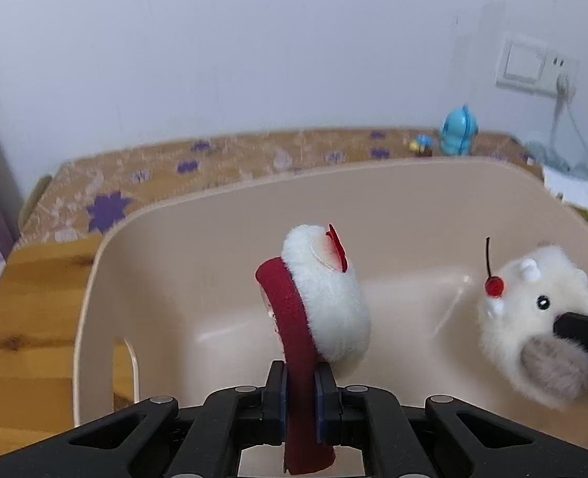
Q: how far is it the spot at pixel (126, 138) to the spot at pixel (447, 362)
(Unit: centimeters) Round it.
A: 50
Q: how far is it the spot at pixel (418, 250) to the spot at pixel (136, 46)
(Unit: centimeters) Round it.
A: 42
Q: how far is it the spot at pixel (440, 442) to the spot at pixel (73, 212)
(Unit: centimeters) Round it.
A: 46
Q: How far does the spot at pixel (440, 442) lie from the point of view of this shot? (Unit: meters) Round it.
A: 0.08
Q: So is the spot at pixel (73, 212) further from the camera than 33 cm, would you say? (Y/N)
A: Y
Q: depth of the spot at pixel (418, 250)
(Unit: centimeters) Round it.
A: 30
